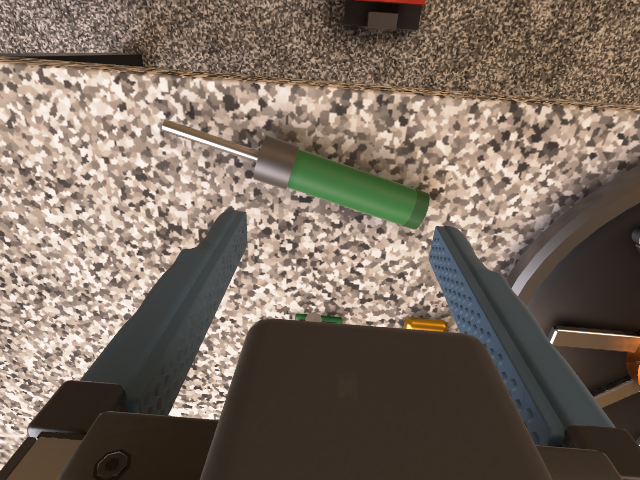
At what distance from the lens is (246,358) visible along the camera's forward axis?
0.144 feet

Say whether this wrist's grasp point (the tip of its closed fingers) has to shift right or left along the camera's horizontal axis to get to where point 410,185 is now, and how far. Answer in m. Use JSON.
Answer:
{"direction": "right", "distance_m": 0.049}

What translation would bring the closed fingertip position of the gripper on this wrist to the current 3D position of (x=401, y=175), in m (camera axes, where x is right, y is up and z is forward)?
(0.043, 0.039, 0.072)

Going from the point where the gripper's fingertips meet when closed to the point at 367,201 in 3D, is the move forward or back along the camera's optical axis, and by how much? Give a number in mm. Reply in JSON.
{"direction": "forward", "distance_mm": 55}

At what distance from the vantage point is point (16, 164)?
0.250 meters

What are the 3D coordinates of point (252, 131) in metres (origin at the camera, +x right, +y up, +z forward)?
(-0.041, 0.066, 0.233)

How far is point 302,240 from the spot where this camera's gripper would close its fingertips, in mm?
98

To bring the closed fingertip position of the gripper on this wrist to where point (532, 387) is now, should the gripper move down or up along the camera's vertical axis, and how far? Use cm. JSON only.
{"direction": "down", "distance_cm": 3.5}

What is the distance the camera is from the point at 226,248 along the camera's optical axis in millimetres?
135

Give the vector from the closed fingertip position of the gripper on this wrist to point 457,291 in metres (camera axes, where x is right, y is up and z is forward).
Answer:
(0.039, -0.020, -0.037)

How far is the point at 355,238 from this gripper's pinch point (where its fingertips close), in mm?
94

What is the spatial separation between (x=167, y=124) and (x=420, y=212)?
154 mm

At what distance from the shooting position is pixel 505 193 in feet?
0.795

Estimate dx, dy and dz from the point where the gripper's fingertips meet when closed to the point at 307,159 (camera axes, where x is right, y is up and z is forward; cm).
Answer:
(-1.6, 4.4, 5.1)

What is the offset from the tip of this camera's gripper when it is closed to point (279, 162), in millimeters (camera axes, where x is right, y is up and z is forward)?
(-31, 42, 46)

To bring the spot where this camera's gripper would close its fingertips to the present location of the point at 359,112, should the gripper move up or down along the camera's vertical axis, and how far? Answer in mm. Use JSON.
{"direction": "up", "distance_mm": 73}

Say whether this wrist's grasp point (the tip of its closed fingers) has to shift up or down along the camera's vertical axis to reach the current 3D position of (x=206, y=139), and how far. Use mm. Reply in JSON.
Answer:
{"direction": "up", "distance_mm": 56}

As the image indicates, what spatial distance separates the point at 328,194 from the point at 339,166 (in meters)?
0.017

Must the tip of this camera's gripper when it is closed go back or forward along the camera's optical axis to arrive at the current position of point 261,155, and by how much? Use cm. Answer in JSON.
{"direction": "forward", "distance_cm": 4.5}

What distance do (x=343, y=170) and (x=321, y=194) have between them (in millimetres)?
19
